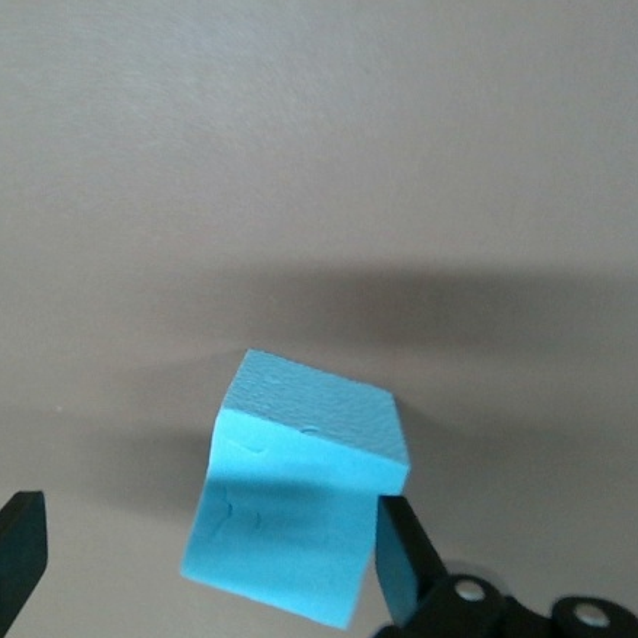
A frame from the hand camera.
Query: Tell me the up/down offset of the block seen at (x=310, y=449) relative to the end effector's line of sight in the wrist image.
Result: up: 1.3 cm
Query: In the left-right direction, how far is the block seen at (x=310, y=449) from the fingers?
Result: right: 2.8 cm
Query: How far ahead, along the approach direction, is the block seen at (x=310, y=449) from the gripper fingers?
Result: 1.1 cm
